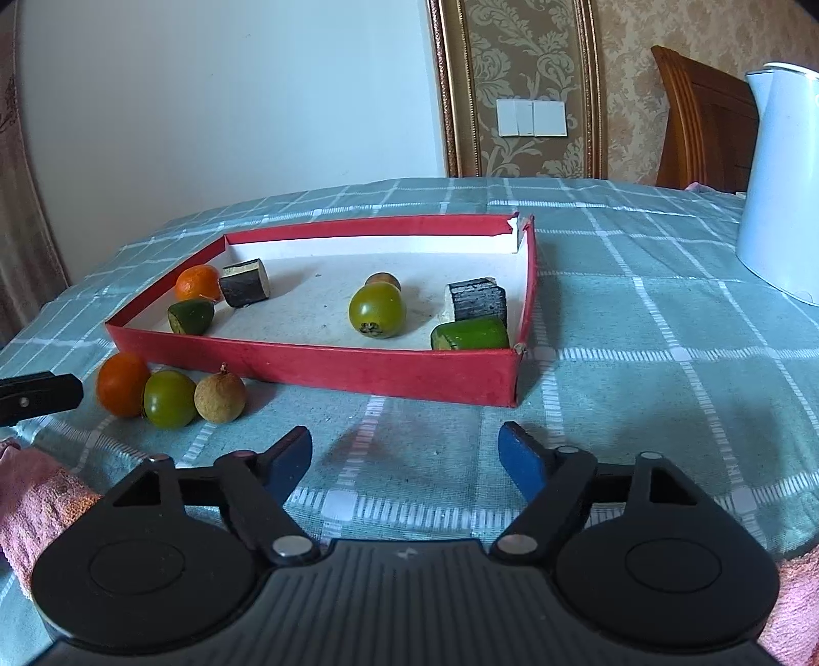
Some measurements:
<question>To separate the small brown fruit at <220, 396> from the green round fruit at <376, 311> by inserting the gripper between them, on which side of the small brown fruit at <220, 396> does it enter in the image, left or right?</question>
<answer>right</answer>
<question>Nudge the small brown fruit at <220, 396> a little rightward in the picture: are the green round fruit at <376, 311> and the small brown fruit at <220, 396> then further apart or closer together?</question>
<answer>closer together</answer>
